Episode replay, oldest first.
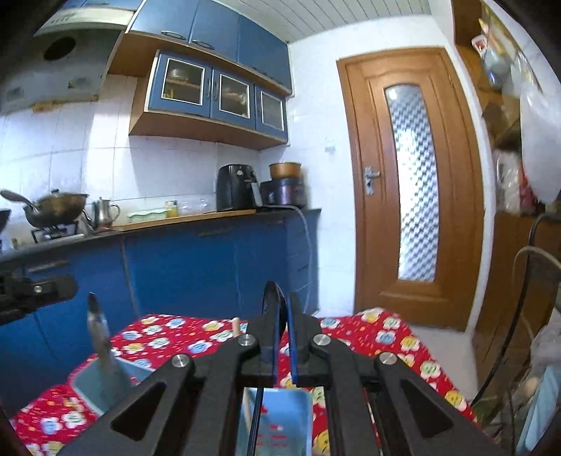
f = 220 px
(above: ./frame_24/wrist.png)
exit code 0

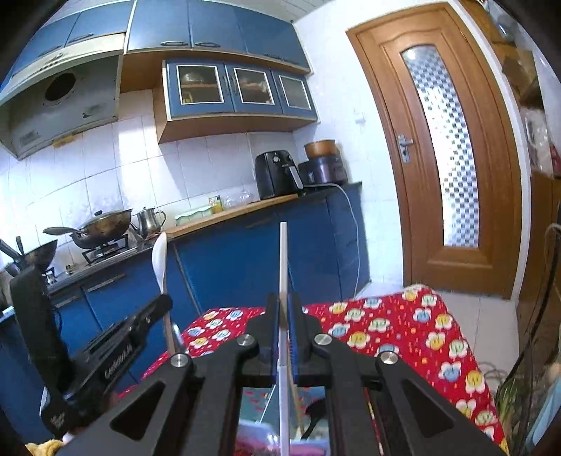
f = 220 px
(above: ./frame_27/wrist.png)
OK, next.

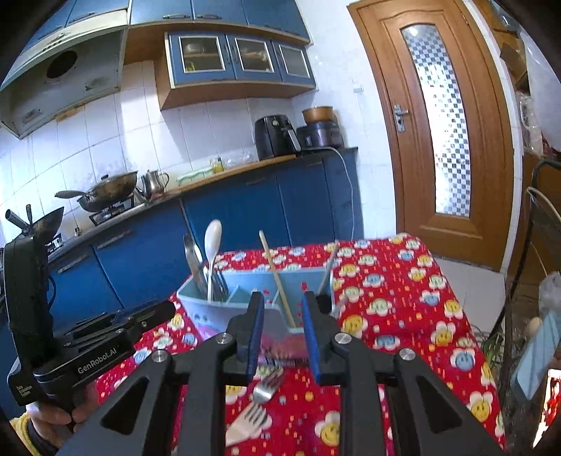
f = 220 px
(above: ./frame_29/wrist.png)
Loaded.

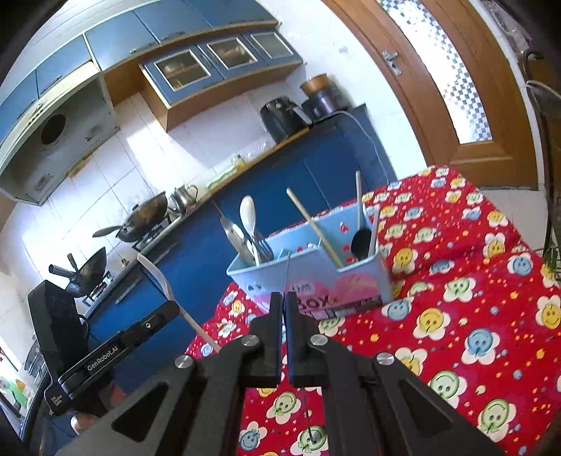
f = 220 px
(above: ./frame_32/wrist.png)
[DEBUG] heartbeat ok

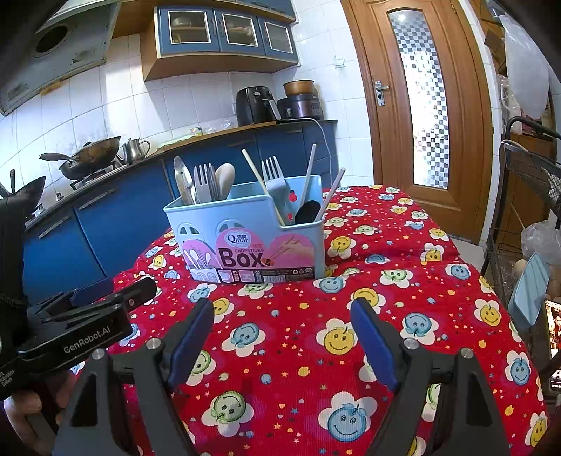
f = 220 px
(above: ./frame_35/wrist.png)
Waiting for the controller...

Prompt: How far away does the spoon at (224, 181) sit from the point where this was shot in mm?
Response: 228 mm

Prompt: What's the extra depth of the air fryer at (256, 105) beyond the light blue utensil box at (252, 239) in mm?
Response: 868 mm

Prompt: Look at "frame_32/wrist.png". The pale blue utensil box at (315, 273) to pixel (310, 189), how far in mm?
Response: 859 mm

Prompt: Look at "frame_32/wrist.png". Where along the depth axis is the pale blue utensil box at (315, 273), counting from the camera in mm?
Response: 224 mm

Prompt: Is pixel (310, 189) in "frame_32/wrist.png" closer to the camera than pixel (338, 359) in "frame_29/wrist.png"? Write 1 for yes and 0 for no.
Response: 0

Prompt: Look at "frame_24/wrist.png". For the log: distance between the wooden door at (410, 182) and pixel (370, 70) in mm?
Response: 862 mm

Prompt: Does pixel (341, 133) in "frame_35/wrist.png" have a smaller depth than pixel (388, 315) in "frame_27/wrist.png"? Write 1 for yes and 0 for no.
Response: 0

